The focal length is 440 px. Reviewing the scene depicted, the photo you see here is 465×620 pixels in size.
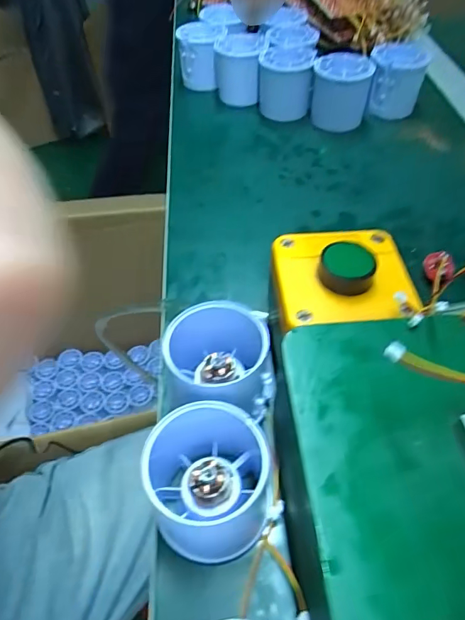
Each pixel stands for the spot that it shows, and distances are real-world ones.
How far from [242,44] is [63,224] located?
1.725ft

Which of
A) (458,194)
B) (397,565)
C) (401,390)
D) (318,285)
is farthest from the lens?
(458,194)

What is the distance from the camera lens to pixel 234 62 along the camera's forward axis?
451 mm

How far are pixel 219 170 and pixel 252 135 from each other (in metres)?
0.069

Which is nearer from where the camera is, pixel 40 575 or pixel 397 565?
pixel 397 565

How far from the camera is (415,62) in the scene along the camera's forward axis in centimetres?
42.5

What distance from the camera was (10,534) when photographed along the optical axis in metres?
0.379

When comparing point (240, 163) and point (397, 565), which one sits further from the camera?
point (240, 163)

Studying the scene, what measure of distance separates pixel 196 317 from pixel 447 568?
151 millimetres

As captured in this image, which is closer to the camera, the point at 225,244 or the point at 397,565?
the point at 397,565

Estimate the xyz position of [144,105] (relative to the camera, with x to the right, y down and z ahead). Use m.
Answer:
(-0.262, -0.604, 1.313)

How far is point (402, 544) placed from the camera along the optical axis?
0.476 ft

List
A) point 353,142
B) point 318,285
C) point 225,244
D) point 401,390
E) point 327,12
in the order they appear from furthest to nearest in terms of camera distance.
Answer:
point 327,12 > point 353,142 > point 225,244 > point 318,285 > point 401,390

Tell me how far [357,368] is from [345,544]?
2.72 inches

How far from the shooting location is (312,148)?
42.1 centimetres

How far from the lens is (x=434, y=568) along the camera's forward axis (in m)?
0.141

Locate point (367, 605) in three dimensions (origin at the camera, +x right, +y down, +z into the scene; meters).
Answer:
(0.041, 0.090, 0.135)

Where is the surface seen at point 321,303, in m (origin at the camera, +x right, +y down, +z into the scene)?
(0.044, -0.003, 0.221)

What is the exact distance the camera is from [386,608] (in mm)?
135

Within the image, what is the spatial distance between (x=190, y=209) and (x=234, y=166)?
0.227 feet

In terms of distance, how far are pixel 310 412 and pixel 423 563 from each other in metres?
0.061

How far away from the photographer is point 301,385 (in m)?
0.185

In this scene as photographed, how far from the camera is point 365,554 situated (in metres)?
0.143
